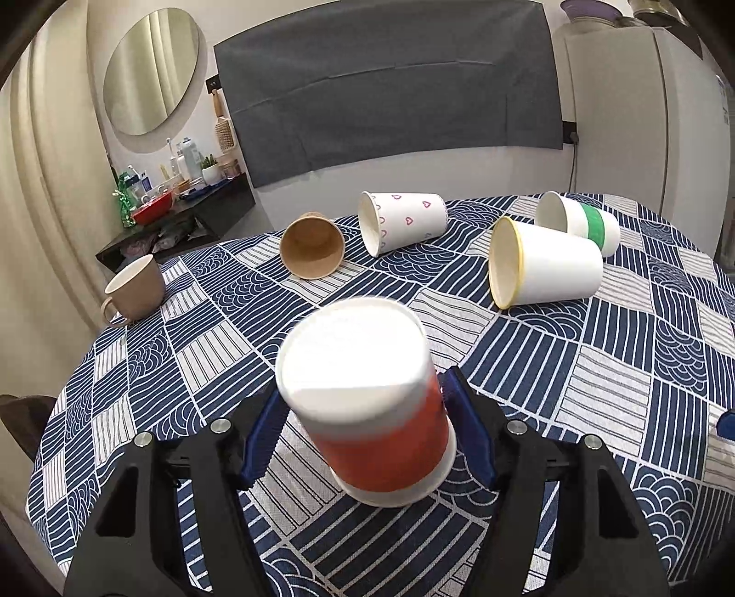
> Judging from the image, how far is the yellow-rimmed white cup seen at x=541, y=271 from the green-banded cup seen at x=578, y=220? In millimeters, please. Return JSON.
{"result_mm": 102}
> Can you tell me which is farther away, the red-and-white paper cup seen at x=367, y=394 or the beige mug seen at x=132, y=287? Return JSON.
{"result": "beige mug"}
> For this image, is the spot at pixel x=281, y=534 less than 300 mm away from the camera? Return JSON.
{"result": true}
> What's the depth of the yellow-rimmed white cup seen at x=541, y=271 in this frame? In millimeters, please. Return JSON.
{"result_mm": 175}
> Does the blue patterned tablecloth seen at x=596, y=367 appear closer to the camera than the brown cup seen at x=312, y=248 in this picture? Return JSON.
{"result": true}
